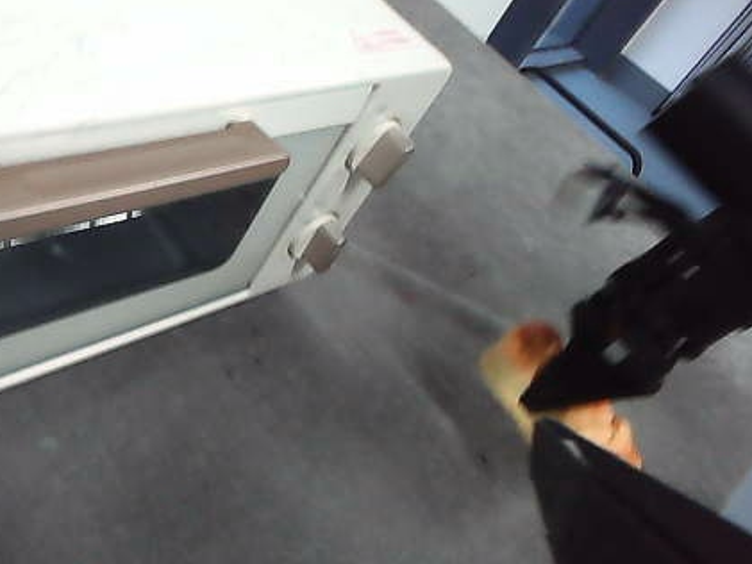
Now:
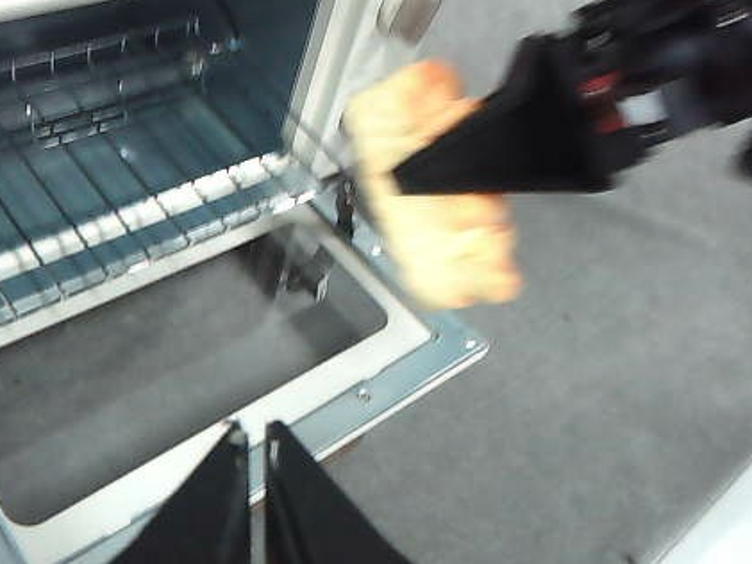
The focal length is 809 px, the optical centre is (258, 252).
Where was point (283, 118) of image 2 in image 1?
[235, 240]
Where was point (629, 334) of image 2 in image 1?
hidden
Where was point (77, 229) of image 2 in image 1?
[7, 344]
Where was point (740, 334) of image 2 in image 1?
hidden
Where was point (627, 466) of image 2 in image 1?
out of view
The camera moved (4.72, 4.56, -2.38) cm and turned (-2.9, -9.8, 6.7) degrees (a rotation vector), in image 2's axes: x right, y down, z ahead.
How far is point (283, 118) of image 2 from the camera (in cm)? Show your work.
Same point in image 1: (235, 240)
Lens distortion: small
Without the rotation = (235, 240) rotated by (2.9, 9.8, -6.7) degrees = (370, 193)
Disparity in x = 370 − 283 = 87 px
Pixels from centre = 370 − 258 = 112 px
Depth = (focal length × move right − pixels from centre × move ahead) ÷ disparity = (809 × 4.72 − 112 × (-2.38)) ÷ 87 = (3818.48 − (-266.56)) ÷ 87 = 4085.04 ÷ 87 = 47.0 cm
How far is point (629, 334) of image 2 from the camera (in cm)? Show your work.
Same point in image 1: hidden, so can't triangulate
Depth ≈ 52.9 cm
